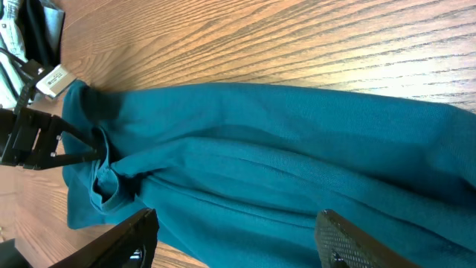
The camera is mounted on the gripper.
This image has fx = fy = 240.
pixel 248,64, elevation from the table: 0 cm
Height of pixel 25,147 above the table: 14 cm
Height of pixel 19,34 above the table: 8 cm
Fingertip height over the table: 15 cm
